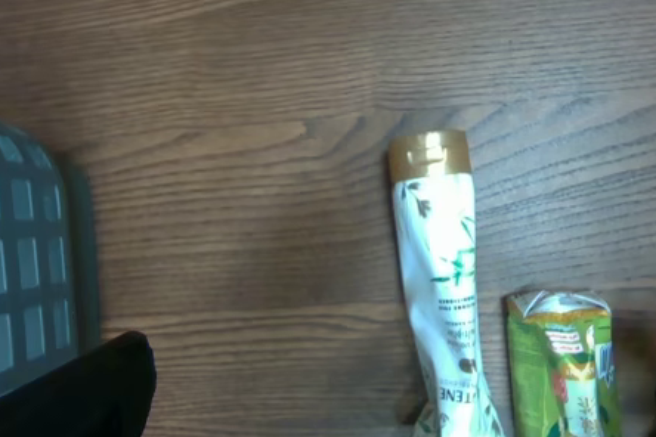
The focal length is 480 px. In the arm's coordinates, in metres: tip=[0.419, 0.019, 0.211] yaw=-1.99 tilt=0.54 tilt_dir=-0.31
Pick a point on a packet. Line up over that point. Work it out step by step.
Packet: at (559, 375)
Spot straight below the gripper: (415, 277)
Offset right in the image ~ 0.080 m
Offset up in the image ~ -0.053 m
Image right, in the arm's axes = (cos(yaw), sin(yaw)) = (cos(-1.99), sin(-1.99)) = (-0.407, -0.913)
Image up, in the arm's axes = (-sin(yaw), cos(yaw)) = (0.913, -0.407)
Move = offset right * image right + offset up * image up = 0.080 * (-0.407, -0.913) + (-0.053) * (0.913, -0.407) = (-0.081, -0.051) m
New position = tip + move = (0.419, 0.019) + (-0.081, -0.051) = (0.338, -0.032) m
Length of the move = sqrt((-0.081)**2 + (-0.051)**2) = 0.096 m
Already lined up (within 0.02 m)? 0.096 >= 0.02, so no
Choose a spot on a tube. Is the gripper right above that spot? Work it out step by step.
Tube: at (442, 291)
Spot straight below the gripper: (415, 277)
Offset right in the image ~ 0.015 m
Offset up in the image ~ -0.006 m
Image right, in the arm's axes = (cos(yaw), sin(yaw)) = (cos(-1.99), sin(-1.99)) = (-0.407, -0.913)
Image up, in the arm's axes = (-sin(yaw), cos(yaw)) = (0.913, -0.407)
Move = offset right * image right + offset up * image up = 0.015 * (-0.407, -0.913) + (-0.006) * (0.913, -0.407) = (-0.012, -0.011) m
New position = tip + move = (0.419, 0.019) + (-0.012, -0.011) = (0.407, 0.008) m
Length of the move = sqrt((-0.012)**2 + (-0.011)**2) = 0.016 m
Lined up (within 0.02 m)? 0.016 < 0.02, so yes
